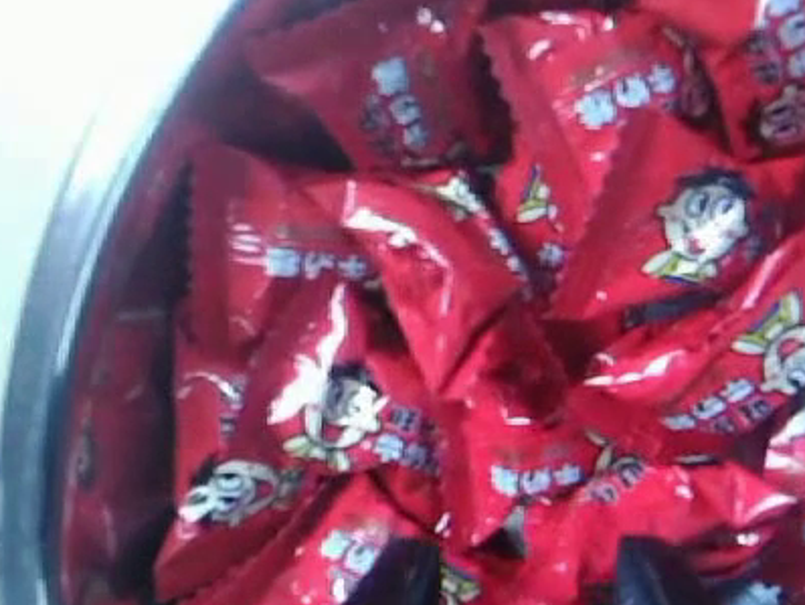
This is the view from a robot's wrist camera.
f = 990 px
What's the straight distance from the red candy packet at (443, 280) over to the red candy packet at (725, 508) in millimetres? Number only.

48

